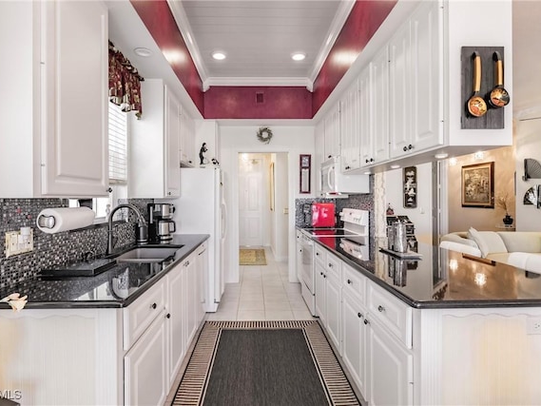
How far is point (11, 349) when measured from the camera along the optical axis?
4.30ft

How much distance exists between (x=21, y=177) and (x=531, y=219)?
7.06m

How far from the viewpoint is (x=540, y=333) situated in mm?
1391

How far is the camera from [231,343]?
2970 mm

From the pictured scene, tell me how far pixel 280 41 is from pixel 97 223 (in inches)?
103

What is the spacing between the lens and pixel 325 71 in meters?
3.83

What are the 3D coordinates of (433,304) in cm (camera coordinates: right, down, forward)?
(64, 40, 133)

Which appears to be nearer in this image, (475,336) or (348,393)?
(475,336)

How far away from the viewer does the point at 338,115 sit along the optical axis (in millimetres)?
3775

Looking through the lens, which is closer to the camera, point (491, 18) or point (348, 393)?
point (491, 18)

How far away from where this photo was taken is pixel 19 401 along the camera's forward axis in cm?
130

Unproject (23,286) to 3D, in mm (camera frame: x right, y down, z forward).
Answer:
(-1160, 392, 1506)

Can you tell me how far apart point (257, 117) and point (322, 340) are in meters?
3.06

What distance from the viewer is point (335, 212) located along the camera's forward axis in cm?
492

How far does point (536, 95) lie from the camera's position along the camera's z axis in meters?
5.24

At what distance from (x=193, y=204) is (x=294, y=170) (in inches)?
75.9

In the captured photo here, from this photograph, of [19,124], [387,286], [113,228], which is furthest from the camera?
[113,228]

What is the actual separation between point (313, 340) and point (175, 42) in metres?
2.94

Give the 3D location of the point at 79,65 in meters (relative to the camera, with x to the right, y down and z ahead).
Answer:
(-0.90, -0.65, 1.52)

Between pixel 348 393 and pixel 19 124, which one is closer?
pixel 19 124

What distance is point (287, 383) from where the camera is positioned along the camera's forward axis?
2.35 m

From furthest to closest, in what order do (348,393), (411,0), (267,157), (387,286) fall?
(267,157), (348,393), (411,0), (387,286)

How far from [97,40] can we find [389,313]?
2034mm
